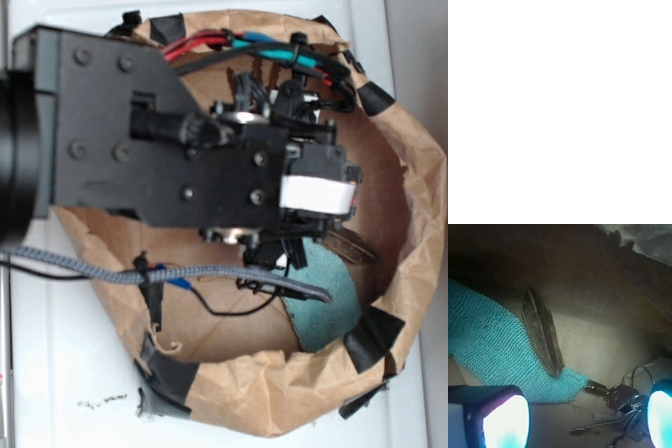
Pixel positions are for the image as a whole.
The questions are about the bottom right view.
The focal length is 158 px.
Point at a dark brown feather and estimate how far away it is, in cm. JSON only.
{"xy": [543, 334], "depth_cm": 11.8}
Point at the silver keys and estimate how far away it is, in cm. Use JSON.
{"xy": [624, 407], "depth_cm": 13.7}
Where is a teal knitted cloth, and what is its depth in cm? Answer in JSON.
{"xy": [492, 347], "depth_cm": 11.1}
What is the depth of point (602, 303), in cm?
13.5
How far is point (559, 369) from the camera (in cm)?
12.4
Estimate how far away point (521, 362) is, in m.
0.115
